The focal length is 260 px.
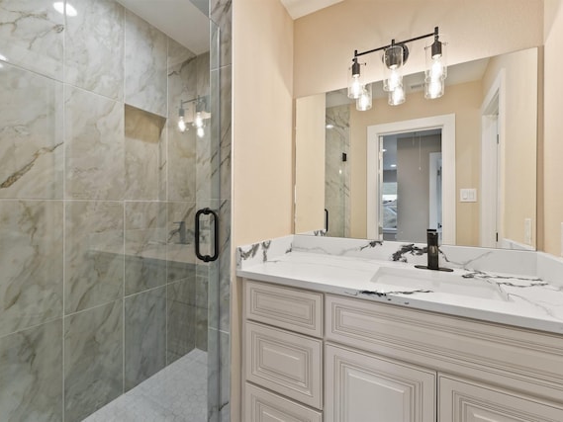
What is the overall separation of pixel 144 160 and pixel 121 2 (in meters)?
0.82

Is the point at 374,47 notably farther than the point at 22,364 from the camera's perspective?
Yes

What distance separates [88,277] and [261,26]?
1.66 metres

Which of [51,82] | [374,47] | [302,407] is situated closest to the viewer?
[302,407]

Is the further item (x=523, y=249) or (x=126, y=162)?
(x=126, y=162)

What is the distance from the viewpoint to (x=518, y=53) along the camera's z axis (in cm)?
118

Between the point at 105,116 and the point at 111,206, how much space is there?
0.48 metres

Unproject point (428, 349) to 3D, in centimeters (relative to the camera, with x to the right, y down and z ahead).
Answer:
(47, 44, 84)

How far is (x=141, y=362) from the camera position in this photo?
4.82 ft

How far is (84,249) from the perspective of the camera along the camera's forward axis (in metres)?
1.39

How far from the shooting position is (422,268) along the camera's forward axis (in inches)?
50.3

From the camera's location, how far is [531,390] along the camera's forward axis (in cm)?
70

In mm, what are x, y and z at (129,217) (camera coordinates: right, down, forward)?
(-836, 38, 1451)

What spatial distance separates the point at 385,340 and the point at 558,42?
52.5 inches

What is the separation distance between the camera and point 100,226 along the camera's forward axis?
1.43 m

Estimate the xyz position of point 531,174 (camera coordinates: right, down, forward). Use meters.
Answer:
(1.12, -0.16, 1.16)

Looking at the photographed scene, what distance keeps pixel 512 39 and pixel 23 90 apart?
225 cm

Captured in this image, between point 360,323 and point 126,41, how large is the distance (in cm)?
181

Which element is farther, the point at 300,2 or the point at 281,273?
the point at 300,2

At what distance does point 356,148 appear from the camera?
165cm

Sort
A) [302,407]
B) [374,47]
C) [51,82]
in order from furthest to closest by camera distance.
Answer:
[374,47] > [51,82] > [302,407]

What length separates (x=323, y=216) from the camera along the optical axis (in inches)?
66.9

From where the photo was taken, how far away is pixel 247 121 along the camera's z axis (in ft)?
4.39
